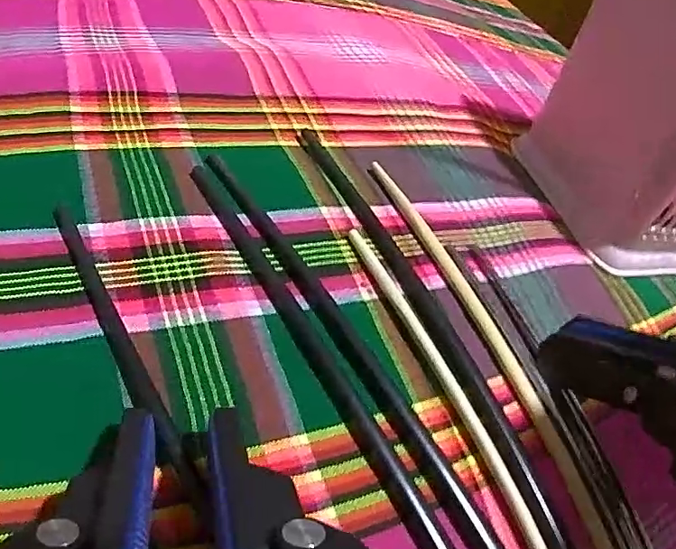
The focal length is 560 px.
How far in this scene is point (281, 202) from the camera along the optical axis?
0.192 m

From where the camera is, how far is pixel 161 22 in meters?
0.249

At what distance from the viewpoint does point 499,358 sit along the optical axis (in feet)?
0.606

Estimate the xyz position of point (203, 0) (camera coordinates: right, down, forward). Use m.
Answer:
(-0.068, -0.156, 0.281)

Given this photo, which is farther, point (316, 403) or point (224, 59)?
point (224, 59)

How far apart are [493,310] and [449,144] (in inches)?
3.96

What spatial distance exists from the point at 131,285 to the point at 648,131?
0.761ft

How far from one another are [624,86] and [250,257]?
0.659ft

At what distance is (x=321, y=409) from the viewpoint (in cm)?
14.7

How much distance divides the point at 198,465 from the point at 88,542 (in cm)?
5.5

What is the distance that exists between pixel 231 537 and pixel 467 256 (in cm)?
15.9

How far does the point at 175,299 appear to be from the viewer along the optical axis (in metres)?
0.150

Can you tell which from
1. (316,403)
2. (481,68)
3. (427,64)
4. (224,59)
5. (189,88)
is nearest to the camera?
(316,403)

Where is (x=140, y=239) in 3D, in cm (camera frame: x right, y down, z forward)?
(-5.9, -1.1, 15.8)

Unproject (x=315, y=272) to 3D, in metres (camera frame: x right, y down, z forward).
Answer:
(-0.007, -0.001, 0.177)

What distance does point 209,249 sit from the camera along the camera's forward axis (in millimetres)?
166

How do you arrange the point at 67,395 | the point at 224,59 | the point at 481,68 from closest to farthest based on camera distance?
the point at 67,395 < the point at 224,59 < the point at 481,68

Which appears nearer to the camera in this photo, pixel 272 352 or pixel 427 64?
pixel 272 352

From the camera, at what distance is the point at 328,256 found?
0.184 meters

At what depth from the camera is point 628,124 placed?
0.771 ft

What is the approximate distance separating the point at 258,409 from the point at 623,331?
0.456ft

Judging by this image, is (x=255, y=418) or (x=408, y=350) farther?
(x=408, y=350)

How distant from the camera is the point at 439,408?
6.44 inches
